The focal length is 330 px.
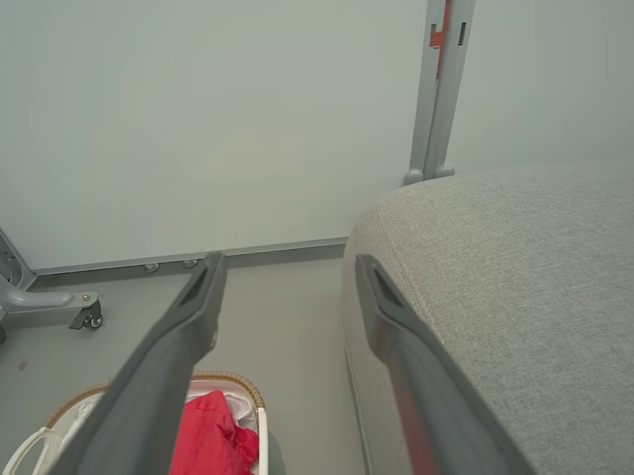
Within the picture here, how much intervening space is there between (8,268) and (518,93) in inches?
46.89

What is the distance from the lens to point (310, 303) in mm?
729

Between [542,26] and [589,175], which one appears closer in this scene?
[589,175]

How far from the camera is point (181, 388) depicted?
72 millimetres

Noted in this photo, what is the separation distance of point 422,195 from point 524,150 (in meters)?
0.461

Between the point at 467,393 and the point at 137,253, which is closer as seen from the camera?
the point at 467,393

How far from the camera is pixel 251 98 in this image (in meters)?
0.593

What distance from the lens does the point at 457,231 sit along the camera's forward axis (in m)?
0.339

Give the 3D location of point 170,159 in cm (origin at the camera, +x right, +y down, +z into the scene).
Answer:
(-30.2, -16.1, 63.4)

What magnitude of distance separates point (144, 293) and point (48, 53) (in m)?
0.543

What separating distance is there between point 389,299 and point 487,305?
0.677 feet

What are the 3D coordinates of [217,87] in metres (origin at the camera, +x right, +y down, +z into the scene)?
(-0.181, -0.275, 0.572)

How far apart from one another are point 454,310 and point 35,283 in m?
1.060

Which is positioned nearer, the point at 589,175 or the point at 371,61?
the point at 589,175

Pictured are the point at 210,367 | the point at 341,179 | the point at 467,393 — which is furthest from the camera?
the point at 341,179

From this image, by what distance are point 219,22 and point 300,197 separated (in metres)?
0.364

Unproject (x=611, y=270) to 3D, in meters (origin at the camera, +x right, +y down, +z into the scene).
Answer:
(0.225, 0.026, 0.266)

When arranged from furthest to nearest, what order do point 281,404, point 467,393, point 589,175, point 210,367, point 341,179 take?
point 341,179 → point 210,367 → point 281,404 → point 589,175 → point 467,393

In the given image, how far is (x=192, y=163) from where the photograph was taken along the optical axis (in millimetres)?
646

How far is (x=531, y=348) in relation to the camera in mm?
230

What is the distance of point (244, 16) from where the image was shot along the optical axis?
1.698 ft

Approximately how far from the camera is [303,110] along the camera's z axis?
620 millimetres

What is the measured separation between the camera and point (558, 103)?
2.210ft
